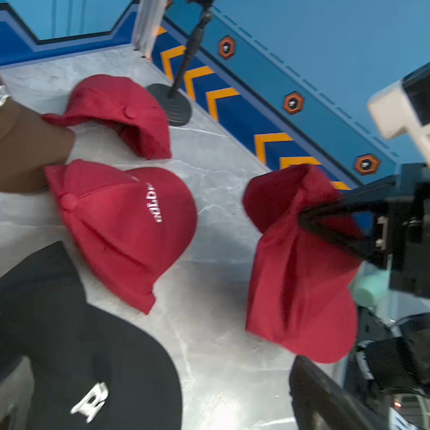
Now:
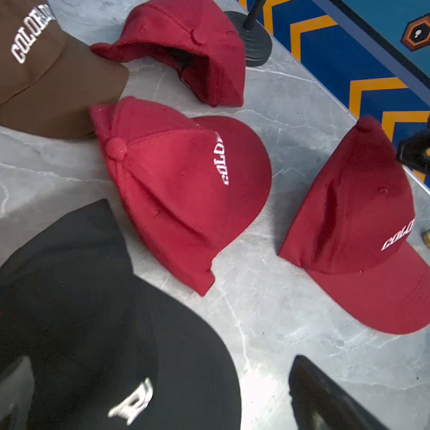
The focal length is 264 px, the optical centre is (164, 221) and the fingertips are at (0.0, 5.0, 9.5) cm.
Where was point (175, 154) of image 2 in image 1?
[116, 202]
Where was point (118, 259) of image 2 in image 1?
[75, 287]
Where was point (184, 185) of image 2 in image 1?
[125, 225]
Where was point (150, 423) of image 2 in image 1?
[108, 421]
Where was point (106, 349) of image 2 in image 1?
[67, 358]
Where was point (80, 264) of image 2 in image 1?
[44, 294]
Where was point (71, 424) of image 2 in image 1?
[40, 418]
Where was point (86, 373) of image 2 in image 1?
[52, 377]
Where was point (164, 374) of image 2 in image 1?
[117, 379]
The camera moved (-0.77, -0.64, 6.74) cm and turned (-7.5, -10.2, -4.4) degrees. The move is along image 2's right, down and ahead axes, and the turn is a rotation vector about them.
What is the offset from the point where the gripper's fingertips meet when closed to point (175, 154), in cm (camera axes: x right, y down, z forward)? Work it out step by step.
In image 1: (116, 202)
Lens distortion: small, but non-square pixels can throw off triangulation
Estimated depth ~ 21.1 cm
Right of the camera ~ 0.9 cm
Down from the camera ~ -5.0 cm
Offset = (right, down, depth) - fingertips = (0.9, -5.0, 21.1) - (0.0, 5.0, 9.5) = (0.9, -10.0, 11.6) cm
Between the fingers? no
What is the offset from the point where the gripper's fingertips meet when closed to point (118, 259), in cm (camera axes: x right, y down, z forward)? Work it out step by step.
In image 1: (75, 287)
Lens distortion: small, but non-square pixels can throw off triangulation
Estimated depth ~ 18.4 cm
Right of the camera = (x - centre x) * depth / focal length = (118 - 164) * 18.4 / 264 = -3.2 cm
Down from the camera = (y - centre y) * depth / focal length = (259 - 221) * 18.4 / 264 = 2.6 cm
Offset = (right, down, depth) - fingertips = (-3.2, 2.6, 18.4) - (0.0, 5.0, 9.5) = (-3.2, -2.4, 8.9) cm
Between the fingers? no
